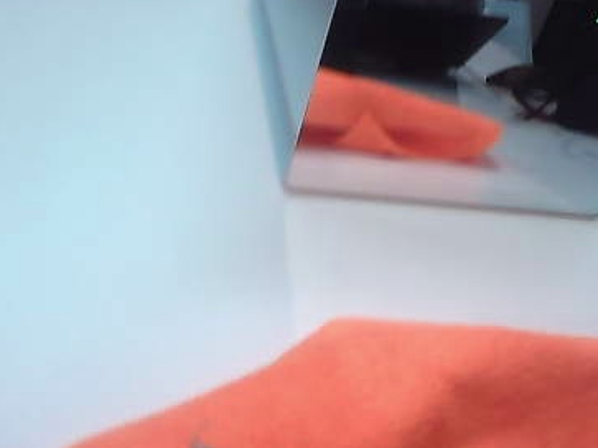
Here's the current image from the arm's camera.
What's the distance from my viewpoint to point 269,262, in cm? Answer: 35.2 centimetres
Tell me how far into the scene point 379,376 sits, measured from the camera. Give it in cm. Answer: 28.0 centimetres
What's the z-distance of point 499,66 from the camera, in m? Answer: 0.357 metres
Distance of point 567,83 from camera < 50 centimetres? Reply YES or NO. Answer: YES
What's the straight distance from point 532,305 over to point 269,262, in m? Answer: 0.140 metres
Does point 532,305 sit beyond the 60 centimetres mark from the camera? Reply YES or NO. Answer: NO
